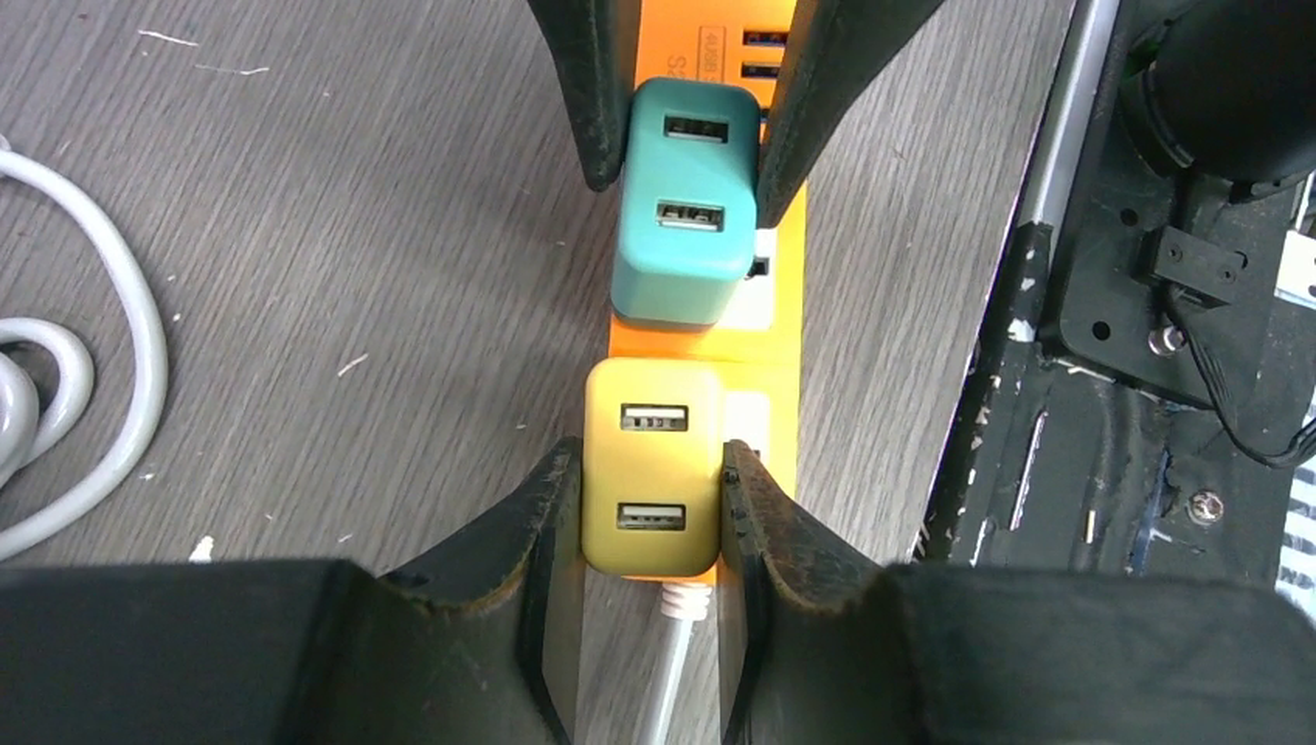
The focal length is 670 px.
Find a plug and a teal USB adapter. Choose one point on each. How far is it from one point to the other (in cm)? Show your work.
Plug: pixel (651, 511), depth ≈ 12.1 cm
Teal USB adapter: pixel (683, 264), depth ≈ 12.3 cm
Gap in the image plane ≈ 4.5 cm
Depth gap = 12.3 - 12.1 = 0.2 cm
Distance = sqrt(gap in the image plane^2 + depth gap^2) = sqrt(4.5^2 + 0.2^2) = 4.5 cm
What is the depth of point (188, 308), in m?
0.189
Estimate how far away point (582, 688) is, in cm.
18.8
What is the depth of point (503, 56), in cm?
20.9
